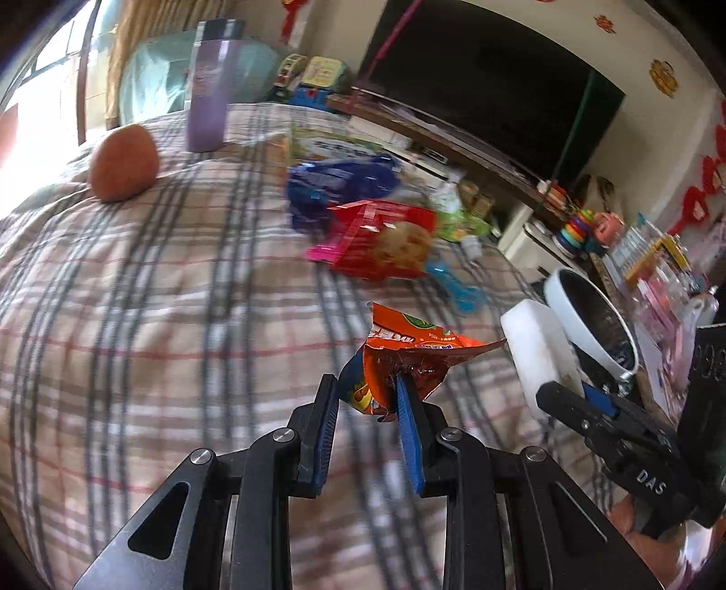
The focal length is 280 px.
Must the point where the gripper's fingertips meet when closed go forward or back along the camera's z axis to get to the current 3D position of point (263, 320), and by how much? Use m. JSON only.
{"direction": "forward", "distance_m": 0.039}

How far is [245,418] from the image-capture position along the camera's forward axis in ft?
0.43

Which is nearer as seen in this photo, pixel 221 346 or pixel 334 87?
pixel 221 346

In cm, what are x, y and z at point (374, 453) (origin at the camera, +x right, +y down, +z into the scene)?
(0.4, 7.7, 13.7)

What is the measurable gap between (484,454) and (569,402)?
0.09m

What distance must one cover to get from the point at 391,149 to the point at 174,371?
1269mm

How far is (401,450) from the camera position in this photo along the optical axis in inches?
5.61

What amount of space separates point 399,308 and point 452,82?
4.418 ft

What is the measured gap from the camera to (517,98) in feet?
2.75

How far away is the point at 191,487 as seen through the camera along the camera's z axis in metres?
0.05

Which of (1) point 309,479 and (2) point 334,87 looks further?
(2) point 334,87

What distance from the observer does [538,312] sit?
0.509ft

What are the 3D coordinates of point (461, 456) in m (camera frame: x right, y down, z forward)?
(0.026, 0.041, 0.068)

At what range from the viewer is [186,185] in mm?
227

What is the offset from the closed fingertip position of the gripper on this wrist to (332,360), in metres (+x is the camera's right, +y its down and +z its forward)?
(-0.021, -0.005, 0.036)

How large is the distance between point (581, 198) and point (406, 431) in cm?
154.9

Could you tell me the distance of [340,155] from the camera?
12.62 inches

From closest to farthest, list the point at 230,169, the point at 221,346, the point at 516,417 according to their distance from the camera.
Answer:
the point at 221,346, the point at 516,417, the point at 230,169

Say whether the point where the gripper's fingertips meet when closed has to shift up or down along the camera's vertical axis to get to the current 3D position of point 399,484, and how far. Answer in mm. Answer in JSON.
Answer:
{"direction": "down", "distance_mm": 59}

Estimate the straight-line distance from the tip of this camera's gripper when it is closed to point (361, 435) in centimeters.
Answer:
3.4

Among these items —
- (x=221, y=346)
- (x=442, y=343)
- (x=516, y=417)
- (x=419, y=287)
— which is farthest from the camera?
(x=419, y=287)

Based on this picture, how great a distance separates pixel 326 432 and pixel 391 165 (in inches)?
9.07

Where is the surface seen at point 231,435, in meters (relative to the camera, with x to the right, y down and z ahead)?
(-0.070, 0.064, 0.121)

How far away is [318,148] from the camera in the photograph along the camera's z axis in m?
0.32

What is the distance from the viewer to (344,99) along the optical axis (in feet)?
3.56

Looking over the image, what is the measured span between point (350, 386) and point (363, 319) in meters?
0.08

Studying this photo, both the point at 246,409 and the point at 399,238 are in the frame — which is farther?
the point at 399,238
